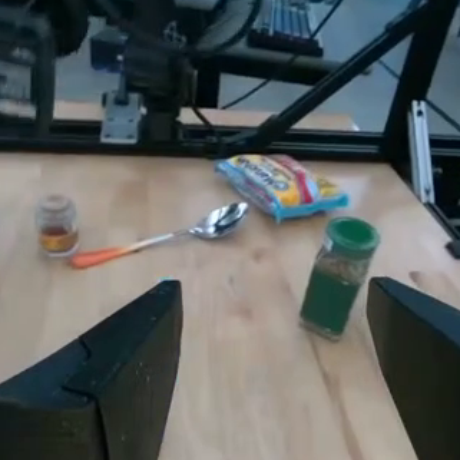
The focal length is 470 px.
how far the metal spoon from gripper fingers
Answer in a sentence. Answer: Distance is 41.2 centimetres.
